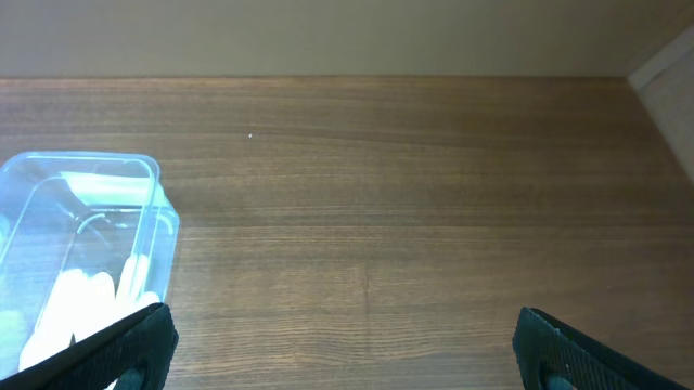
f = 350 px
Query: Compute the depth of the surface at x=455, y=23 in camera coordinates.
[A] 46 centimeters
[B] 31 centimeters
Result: [A] 46 centimeters
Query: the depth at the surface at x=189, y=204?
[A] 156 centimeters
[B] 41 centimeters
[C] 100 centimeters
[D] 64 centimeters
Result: [B] 41 centimeters
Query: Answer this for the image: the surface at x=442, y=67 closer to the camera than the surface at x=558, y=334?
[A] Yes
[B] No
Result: [B] No
